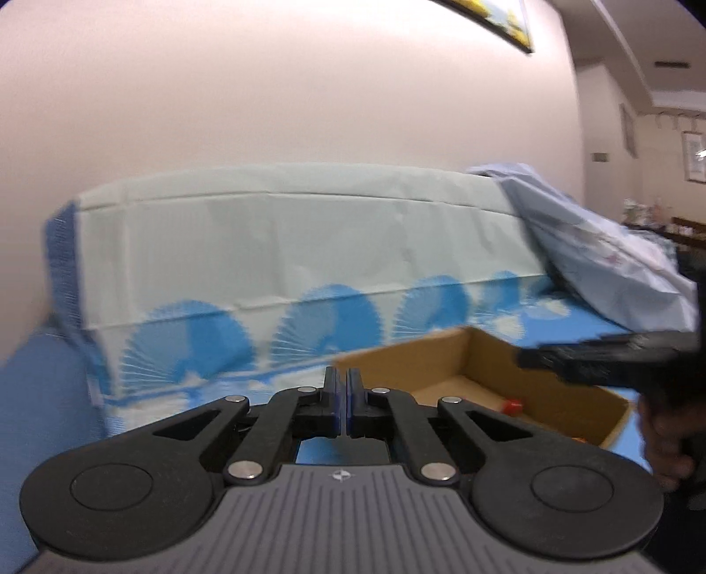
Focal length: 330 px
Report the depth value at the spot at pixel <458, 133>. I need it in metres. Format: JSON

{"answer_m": 1.023}

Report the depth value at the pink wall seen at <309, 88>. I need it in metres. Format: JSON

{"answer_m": 0.757}

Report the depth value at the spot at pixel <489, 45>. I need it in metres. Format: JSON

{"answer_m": 1.037}

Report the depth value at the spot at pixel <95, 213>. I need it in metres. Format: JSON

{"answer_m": 0.469}

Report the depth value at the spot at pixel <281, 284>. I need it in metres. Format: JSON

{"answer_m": 0.641}

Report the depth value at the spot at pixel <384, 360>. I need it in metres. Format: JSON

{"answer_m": 0.499}

